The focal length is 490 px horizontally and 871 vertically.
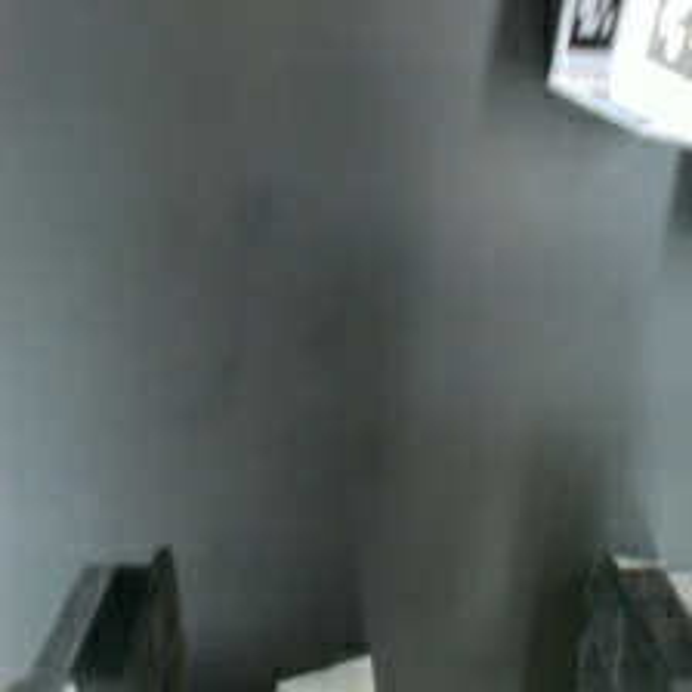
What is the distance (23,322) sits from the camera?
132 mm

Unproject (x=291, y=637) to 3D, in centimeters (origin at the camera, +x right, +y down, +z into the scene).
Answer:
(-1.9, 5.4, 15.7)

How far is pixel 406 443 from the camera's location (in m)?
0.15

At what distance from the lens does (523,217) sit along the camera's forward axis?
13.9 cm

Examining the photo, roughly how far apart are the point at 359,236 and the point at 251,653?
8.3 centimetres

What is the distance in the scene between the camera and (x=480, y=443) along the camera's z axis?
15.1cm

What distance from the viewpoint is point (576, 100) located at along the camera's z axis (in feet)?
0.43

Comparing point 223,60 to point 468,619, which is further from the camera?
point 468,619

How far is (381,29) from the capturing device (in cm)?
12.7

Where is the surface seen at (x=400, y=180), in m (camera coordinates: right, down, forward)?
(0.014, -0.025, 0.134)

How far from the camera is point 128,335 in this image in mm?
135

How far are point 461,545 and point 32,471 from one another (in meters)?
0.13

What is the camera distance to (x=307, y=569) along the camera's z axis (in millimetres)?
153

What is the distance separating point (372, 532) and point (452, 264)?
0.05 metres

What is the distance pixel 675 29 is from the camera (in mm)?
104

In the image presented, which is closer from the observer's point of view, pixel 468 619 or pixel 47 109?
pixel 47 109

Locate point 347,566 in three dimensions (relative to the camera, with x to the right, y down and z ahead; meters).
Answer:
(-0.001, 0.040, 0.154)

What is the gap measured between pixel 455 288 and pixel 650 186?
5.8 centimetres

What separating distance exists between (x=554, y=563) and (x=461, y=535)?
0.106 ft

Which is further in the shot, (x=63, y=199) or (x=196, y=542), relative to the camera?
(x=196, y=542)

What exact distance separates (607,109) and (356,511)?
93 millimetres
